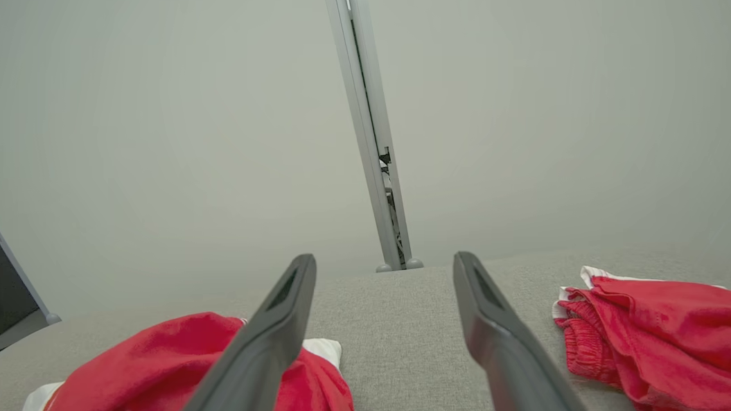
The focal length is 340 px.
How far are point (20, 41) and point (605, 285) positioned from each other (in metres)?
1.093

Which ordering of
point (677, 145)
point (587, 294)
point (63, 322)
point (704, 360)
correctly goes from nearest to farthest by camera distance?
point (704, 360)
point (587, 294)
point (63, 322)
point (677, 145)

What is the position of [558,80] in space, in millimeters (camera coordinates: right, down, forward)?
(356, -231, 629)

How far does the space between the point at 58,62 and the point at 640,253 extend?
3.564ft

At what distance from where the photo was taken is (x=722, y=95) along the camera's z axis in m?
0.591

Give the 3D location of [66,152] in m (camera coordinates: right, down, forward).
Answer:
(-0.672, -0.119, 0.788)

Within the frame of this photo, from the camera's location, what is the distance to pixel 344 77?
0.675 meters

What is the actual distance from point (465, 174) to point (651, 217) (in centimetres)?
39.9

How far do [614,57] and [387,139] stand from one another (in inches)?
17.13

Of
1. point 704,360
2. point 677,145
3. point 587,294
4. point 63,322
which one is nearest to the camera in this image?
point 704,360

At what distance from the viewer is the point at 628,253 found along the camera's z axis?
40.6 cm

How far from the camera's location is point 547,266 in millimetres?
406

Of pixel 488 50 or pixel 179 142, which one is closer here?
pixel 488 50

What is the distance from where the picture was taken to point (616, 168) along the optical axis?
657mm

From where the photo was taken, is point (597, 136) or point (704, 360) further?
point (597, 136)

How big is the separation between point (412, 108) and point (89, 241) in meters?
0.840

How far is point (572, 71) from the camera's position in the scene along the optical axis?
62.1 centimetres

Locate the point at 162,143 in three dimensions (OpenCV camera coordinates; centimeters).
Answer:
(-43.3, -13.2, 75.6)

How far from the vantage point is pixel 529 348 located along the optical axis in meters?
0.067

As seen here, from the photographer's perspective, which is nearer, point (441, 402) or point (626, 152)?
point (441, 402)

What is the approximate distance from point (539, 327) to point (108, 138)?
89.3 cm

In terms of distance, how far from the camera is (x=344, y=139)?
2.323 ft

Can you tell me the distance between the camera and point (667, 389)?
0.169m
